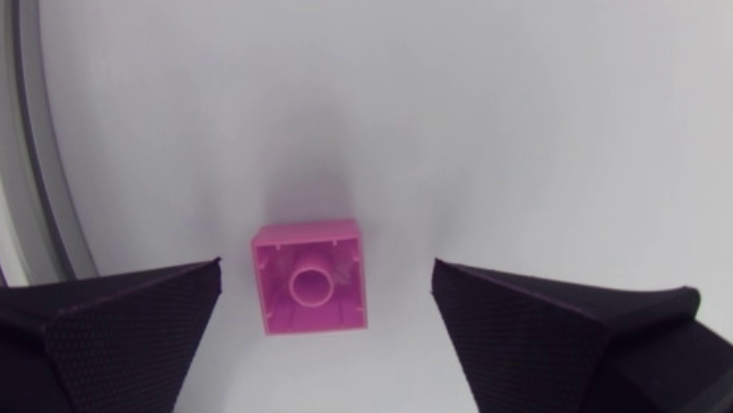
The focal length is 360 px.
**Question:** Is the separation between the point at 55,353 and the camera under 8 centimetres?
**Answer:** yes

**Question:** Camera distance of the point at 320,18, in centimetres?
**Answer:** Around 10.9 centimetres.

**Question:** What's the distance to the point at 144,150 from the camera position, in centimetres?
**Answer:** Somewhere near 11.0 centimetres.

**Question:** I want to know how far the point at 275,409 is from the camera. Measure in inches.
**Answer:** Looks like 5.4 inches.

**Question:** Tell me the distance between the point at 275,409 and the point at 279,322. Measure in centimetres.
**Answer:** Roughly 6.9 centimetres.

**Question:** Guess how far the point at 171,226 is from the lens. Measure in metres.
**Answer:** Its depth is about 0.117 metres.

